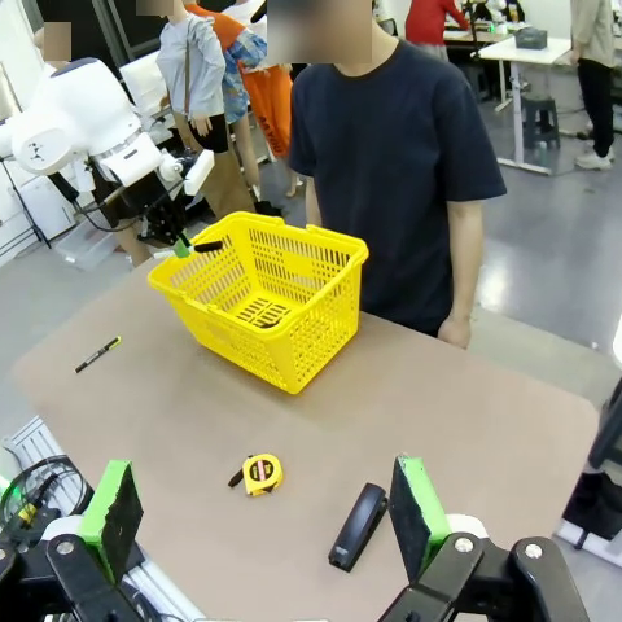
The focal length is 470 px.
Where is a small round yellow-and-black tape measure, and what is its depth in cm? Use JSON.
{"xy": [262, 474], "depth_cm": 68.3}
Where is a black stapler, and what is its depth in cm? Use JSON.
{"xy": [355, 526], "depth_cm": 55.3}
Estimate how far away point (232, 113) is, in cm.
243.7
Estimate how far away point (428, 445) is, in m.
0.660
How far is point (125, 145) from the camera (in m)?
0.583
